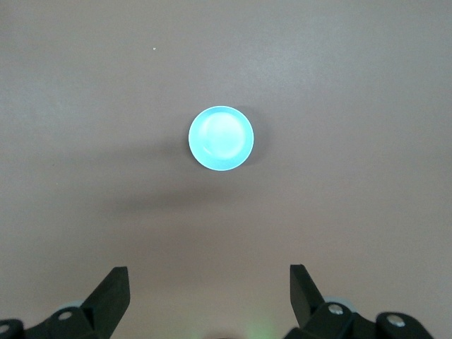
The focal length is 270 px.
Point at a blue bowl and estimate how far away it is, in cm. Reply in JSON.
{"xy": [220, 134], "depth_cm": 54.4}
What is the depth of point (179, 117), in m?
0.541
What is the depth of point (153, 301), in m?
0.644
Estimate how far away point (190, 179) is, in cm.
57.1
